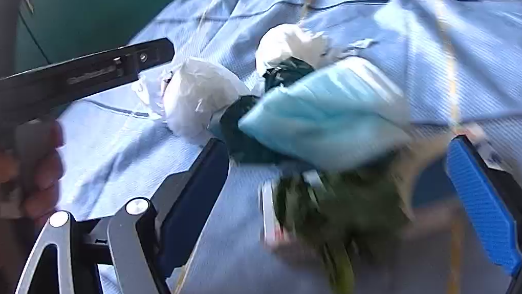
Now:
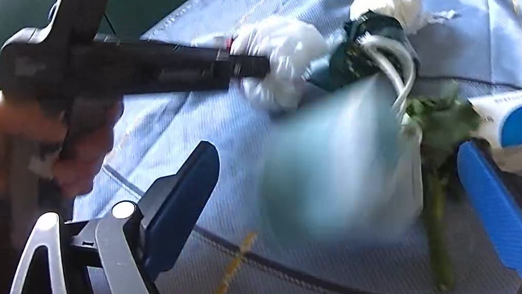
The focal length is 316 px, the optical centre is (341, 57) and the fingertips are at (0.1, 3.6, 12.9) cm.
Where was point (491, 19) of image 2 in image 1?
[411, 44]
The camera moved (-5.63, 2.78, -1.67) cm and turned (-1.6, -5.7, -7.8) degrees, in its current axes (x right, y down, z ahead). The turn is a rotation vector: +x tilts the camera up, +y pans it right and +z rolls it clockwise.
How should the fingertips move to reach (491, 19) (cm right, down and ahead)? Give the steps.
Same point in image 1: (411, 44)
Lens distortion: too large to triangulate
Estimated depth ≈ 28.5 cm
Right of the camera ≈ 14.7 cm
Down from the camera ≈ -3.7 cm
Offset = (right, down, depth) − fingertips = (14.7, -3.7, 28.5) − (0.1, 3.6, 12.9) = (14.6, -7.3, 15.6) cm
Between the fingers? no
